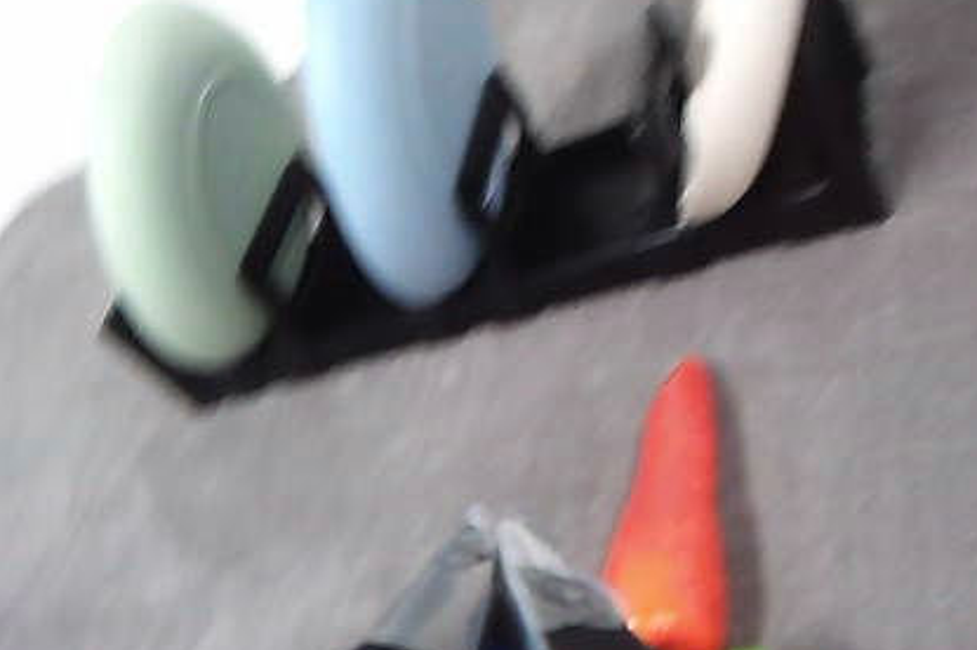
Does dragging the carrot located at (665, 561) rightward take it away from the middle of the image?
yes

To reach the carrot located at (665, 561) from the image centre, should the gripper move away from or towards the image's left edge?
away from

